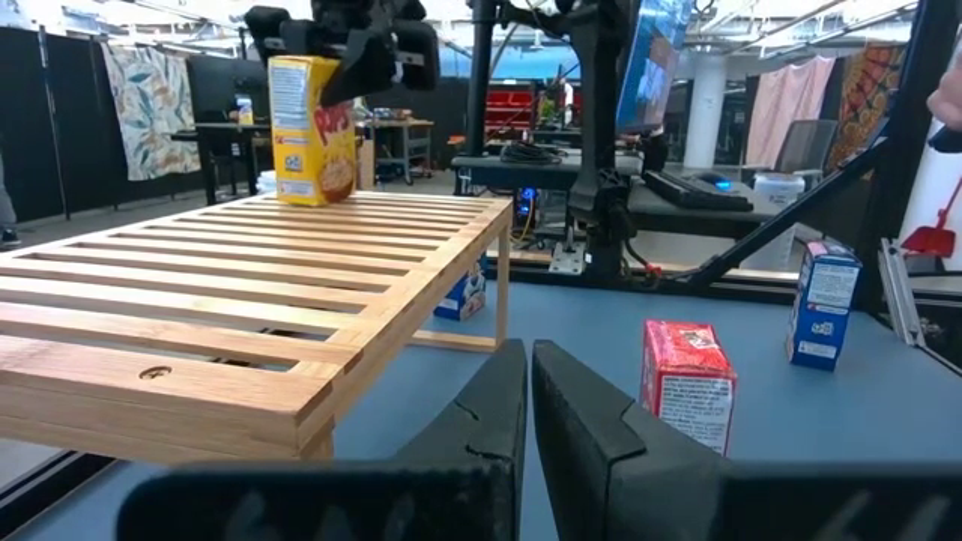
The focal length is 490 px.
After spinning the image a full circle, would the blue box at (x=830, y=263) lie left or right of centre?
right
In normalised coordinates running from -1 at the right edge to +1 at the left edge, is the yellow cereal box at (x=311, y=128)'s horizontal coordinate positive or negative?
positive
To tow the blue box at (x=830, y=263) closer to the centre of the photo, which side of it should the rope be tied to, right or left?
left
